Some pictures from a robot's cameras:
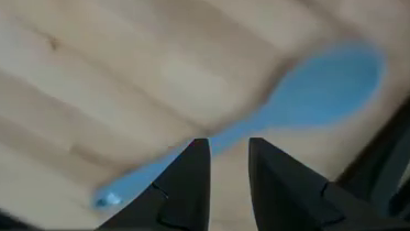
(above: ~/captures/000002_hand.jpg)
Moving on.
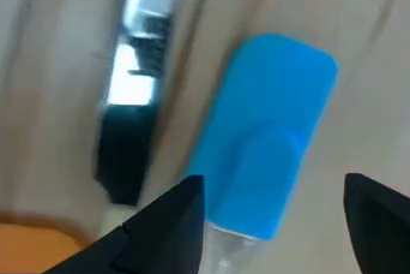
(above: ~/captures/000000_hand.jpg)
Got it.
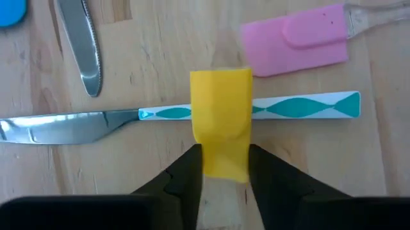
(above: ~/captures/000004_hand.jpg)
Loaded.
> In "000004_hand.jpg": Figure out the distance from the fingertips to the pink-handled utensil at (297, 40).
0.073m
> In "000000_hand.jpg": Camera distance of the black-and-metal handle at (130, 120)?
0.112m
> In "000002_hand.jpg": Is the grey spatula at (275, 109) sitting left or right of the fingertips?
Right
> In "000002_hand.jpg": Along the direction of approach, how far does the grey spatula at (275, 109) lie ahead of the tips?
0.163m
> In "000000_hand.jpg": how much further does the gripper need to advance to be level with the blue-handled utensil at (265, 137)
0.013m
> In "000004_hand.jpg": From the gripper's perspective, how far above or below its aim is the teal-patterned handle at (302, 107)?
0.022m up
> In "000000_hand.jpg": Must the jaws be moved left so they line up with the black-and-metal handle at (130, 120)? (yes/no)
Yes
